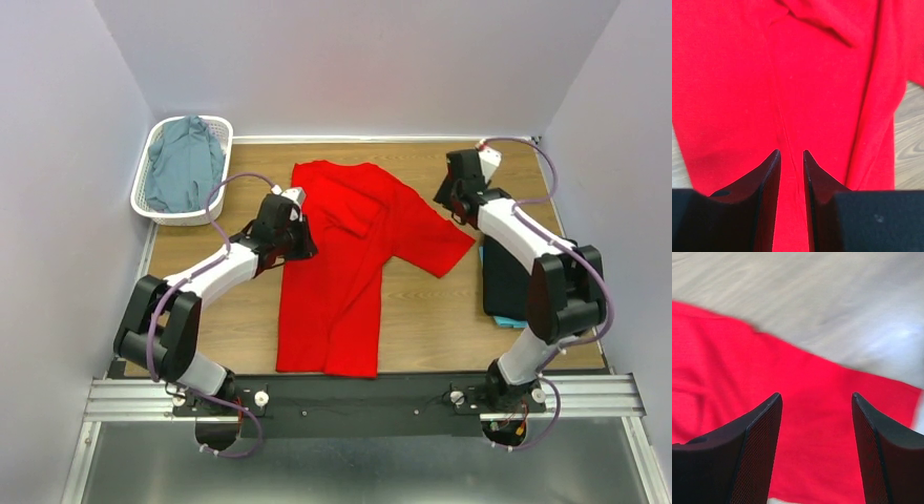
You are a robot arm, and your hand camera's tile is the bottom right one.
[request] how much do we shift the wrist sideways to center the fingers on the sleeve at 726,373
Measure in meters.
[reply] Left 0.117 metres
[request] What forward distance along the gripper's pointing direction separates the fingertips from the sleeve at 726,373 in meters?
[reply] 0.097 metres
